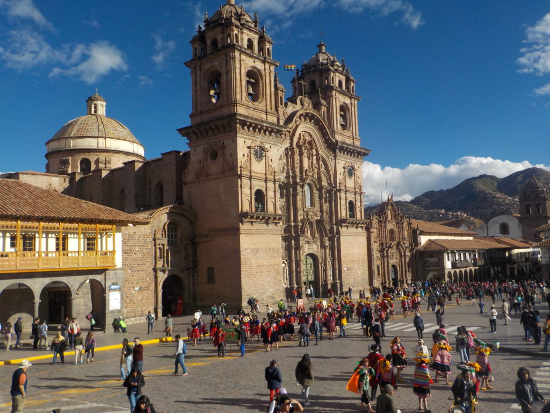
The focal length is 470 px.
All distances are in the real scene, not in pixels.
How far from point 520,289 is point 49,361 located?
107ft

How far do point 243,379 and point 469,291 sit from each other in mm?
32984

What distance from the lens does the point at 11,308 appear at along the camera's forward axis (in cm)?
2767

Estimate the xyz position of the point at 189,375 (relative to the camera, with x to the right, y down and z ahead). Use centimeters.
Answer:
(-307, 607, 1675)

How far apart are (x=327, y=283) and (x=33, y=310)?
84.0 feet

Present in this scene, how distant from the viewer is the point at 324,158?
4584cm

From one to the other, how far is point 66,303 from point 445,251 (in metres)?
43.5

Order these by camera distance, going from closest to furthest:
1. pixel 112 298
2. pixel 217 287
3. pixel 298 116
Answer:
pixel 112 298 → pixel 217 287 → pixel 298 116

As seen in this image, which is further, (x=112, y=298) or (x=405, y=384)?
(x=112, y=298)

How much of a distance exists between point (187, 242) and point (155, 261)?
3.86 meters

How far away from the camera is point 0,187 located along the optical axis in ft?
86.9

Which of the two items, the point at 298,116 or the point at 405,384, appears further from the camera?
the point at 298,116

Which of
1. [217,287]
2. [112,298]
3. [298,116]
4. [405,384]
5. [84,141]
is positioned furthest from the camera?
[84,141]

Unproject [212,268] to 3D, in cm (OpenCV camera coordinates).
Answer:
(-497, 488, 3691)

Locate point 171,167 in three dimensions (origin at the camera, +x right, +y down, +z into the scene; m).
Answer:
(-9.03, -3.38, 40.41)

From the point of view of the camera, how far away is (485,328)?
25719mm

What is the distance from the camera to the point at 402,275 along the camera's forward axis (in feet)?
186

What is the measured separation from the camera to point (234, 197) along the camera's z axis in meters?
35.8

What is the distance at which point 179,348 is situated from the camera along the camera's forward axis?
1628 centimetres

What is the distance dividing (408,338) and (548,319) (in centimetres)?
644

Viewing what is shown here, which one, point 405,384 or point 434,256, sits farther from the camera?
point 434,256

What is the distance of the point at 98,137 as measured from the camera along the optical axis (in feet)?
170

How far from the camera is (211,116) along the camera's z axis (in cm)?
3788
